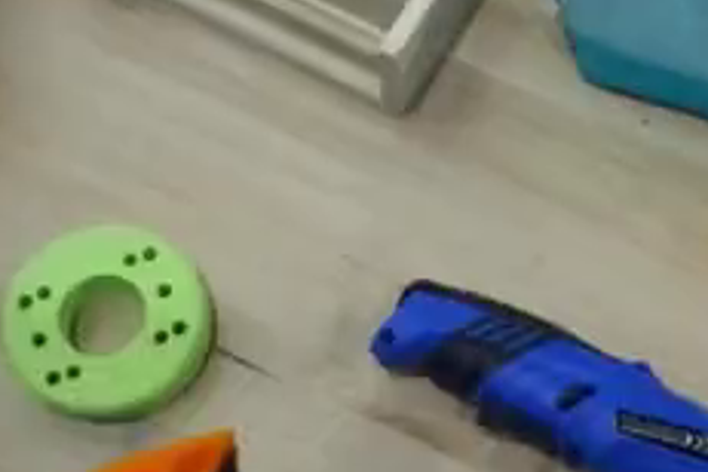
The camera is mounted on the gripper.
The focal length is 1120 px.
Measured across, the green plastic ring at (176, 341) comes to 9.2 cm.
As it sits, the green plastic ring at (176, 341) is 2.1 cm tall.
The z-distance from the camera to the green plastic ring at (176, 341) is 48.9 cm.
